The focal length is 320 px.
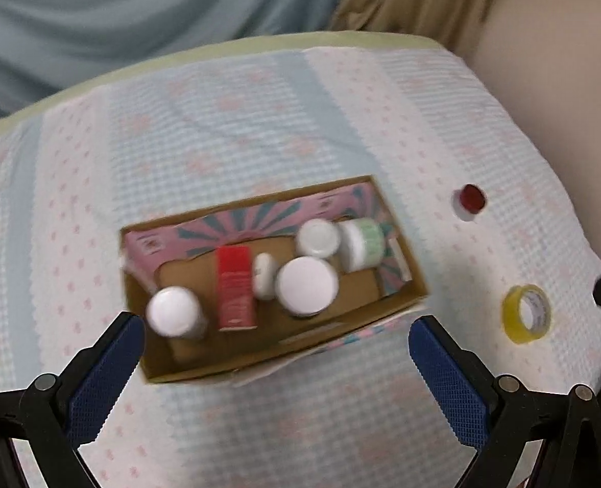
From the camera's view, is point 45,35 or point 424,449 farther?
point 45,35

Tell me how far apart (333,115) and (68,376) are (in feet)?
2.02

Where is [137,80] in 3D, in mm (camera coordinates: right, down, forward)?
(-363, -369, 570)

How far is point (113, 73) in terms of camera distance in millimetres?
577

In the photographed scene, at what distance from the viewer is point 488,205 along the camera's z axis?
549 mm

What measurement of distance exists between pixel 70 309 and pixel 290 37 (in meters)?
0.78

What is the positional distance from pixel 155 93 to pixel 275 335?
542 mm

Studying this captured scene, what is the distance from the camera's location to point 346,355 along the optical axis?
1.343ft

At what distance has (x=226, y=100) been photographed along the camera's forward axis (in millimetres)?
575

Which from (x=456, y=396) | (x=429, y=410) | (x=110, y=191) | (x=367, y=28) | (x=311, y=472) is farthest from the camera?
(x=367, y=28)

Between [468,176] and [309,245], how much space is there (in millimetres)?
392

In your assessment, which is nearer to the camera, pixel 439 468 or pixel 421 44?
pixel 439 468

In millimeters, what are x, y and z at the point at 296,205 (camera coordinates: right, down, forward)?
(-4, -48, 399)

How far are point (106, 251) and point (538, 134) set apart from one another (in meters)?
1.16

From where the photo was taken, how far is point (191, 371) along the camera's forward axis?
277 millimetres

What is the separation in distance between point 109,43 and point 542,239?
1187 millimetres

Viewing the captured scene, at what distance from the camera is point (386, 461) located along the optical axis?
34.6 centimetres

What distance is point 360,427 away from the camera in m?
0.37

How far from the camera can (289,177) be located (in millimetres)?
516

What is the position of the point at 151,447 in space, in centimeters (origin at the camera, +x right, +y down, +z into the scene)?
(-18.7, 26.9, 31.3)

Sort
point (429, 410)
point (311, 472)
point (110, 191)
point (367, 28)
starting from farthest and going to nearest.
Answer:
point (367, 28)
point (110, 191)
point (429, 410)
point (311, 472)

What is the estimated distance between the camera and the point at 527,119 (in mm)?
757

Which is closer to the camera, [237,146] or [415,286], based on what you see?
[415,286]
